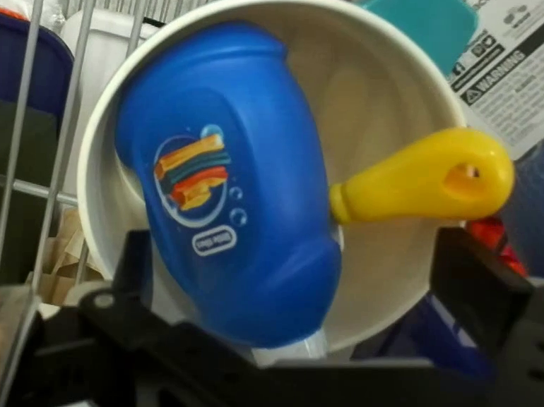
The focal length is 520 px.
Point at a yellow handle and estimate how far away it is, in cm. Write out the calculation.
Pixel: (422, 180)
Opposite edges: (420, 139), (423, 218)
Size in the image = √((423 − 420)² + (218 − 139)²) = 79 px
Physical size ≈ 2.4 cm
Distance from the camera = focal length × physical size / size in the image = 520 × 2.4 / 79 = 15.8 cm
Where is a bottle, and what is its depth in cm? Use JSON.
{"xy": [245, 172], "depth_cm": 15.7}
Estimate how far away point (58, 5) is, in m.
0.61
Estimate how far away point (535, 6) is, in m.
0.18
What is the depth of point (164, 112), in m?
0.16
